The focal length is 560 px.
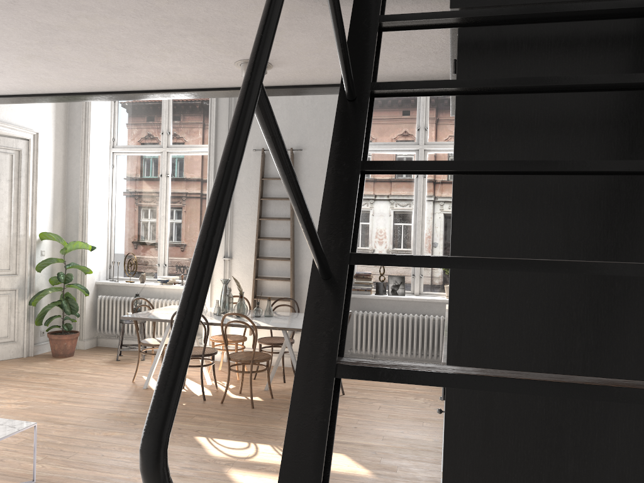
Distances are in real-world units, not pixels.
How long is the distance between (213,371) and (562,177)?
4962 mm

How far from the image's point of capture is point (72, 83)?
3.09 m

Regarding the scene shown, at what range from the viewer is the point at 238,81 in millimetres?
2935

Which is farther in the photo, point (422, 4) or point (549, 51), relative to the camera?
point (422, 4)

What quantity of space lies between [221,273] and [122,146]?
8.54 feet

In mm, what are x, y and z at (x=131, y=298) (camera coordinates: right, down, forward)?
(-2658, 726, 7768)

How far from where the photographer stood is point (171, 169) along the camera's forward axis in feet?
26.5

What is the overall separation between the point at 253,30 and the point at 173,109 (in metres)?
6.25

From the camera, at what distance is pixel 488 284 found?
161 cm

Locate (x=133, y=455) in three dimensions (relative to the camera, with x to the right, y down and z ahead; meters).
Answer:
(-1.40, 1.55, 4.13)

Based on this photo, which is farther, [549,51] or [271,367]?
[271,367]

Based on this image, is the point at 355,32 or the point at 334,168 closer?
the point at 334,168

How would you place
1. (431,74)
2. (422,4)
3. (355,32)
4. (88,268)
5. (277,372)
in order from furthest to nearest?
(88,268)
(277,372)
(431,74)
(422,4)
(355,32)

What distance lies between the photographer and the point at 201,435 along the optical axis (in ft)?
15.1

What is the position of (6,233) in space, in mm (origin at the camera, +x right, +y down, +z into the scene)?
(-3968, -159, 7016)

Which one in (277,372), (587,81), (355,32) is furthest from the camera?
(277,372)

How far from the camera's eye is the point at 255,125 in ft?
23.8

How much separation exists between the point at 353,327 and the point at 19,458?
4153 mm

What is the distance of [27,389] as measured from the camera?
5.76 m

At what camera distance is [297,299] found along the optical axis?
7.12 m

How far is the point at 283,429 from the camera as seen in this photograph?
15.7ft

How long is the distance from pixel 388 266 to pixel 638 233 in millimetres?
5857

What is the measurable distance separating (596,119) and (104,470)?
376 cm
